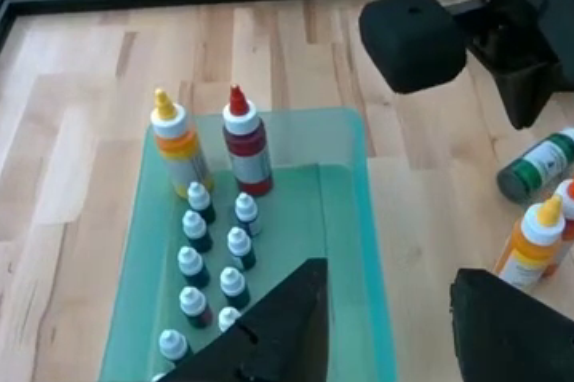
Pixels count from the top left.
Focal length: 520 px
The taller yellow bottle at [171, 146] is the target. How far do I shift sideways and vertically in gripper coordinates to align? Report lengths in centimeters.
left by 15.7 cm and down by 5.2 cm
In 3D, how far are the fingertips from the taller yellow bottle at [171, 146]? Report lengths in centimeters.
35.4 cm
